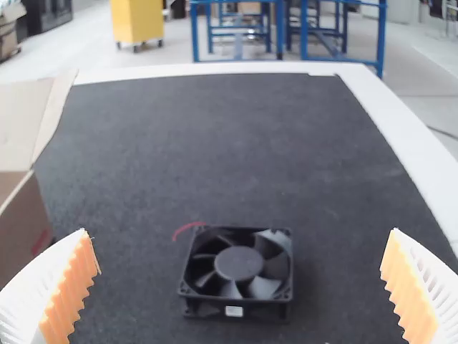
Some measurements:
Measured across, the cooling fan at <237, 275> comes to 92 millimetres.
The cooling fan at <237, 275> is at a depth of 321 millimetres.
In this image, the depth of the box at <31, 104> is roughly 403 millimetres.
